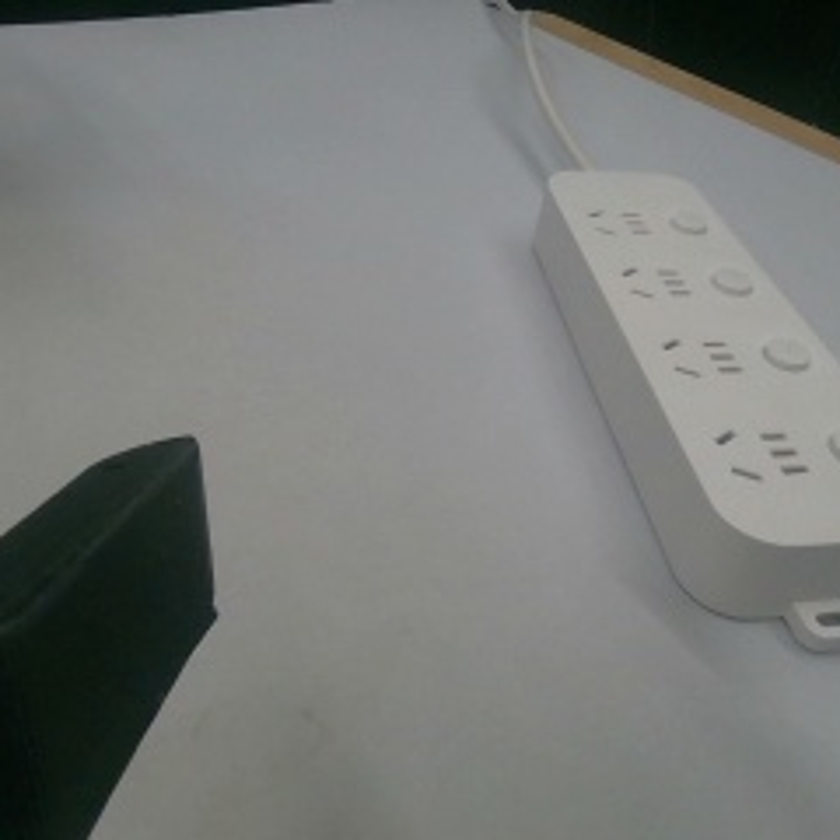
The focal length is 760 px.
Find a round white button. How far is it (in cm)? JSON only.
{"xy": [687, 222], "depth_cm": 29.7}
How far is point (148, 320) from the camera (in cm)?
26.7
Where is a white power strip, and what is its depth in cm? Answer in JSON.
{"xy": [757, 435], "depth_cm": 20.7}
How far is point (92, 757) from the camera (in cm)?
6.3
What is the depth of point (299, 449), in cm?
22.9
